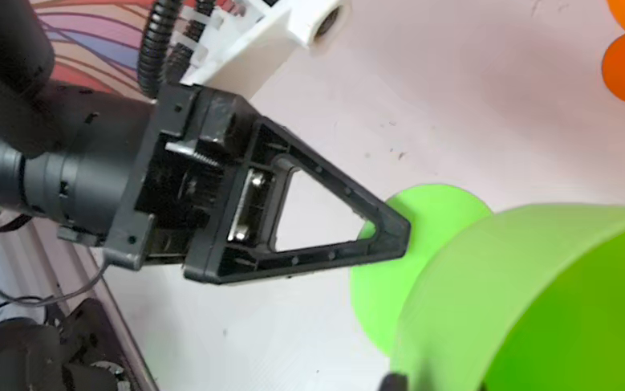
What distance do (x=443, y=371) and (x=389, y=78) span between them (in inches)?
19.64

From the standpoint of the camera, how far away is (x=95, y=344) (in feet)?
1.99

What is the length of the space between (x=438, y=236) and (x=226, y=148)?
96mm

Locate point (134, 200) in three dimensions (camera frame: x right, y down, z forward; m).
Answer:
(-0.061, -0.001, 0.213)

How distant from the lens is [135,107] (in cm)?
25.4

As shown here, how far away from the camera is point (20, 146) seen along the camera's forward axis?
23.4cm

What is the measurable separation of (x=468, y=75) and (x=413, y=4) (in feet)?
0.38

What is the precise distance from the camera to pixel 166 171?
224 millimetres

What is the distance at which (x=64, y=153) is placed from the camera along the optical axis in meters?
0.24

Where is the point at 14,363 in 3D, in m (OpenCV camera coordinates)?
(-0.209, 0.107, 0.474)

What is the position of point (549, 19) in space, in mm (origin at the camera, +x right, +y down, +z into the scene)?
(237, -164, 492)

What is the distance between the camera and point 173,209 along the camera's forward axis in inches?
9.16

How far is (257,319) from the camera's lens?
54.6 cm

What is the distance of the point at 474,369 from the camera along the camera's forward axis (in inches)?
3.06

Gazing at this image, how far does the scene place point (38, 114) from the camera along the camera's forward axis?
238 mm

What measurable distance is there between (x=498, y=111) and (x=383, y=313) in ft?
1.01

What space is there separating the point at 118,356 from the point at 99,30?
34.4 centimetres
